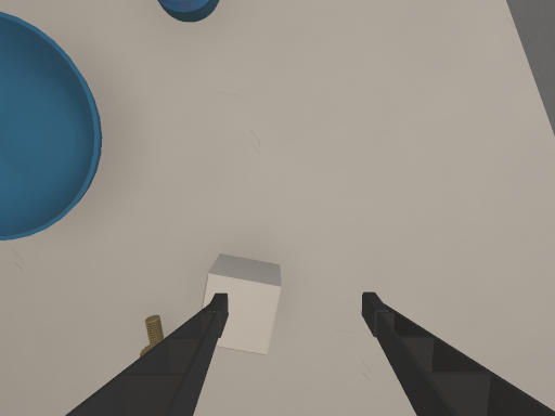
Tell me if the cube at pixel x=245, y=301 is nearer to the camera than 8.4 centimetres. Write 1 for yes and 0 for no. 0
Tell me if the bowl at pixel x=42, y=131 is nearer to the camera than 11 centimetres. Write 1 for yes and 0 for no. 0
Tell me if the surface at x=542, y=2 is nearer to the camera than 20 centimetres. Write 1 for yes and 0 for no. 0
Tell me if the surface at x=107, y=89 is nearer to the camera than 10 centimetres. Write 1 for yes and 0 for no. 0
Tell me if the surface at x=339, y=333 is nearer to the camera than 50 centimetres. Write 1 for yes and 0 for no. 1
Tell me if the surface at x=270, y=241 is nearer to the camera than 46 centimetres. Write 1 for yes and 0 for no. 1
